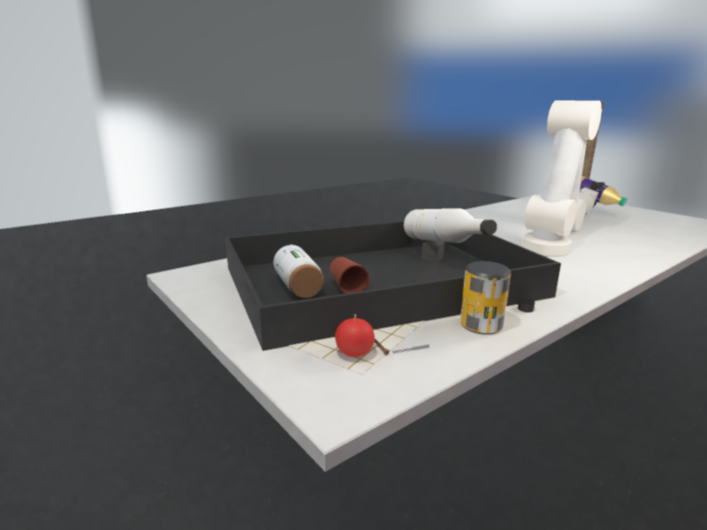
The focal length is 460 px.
1. Estimate the camera's range to the cup near (351,276). Measure in cm.
98.0 cm.
2. What is the distance between the camera and the bottle near (445,225) in cm?
101.0 cm.
3. Depth-wise, which is further back, the can near (484,297) or the block near (432,251)?
The block.
4. Which one's further back, the spot at (251,271) or the spot at (102,311)?
The spot at (102,311).
5. Give the depth of the spot at (512,283) relative to the camera. Measure in cm.
88.4 cm.
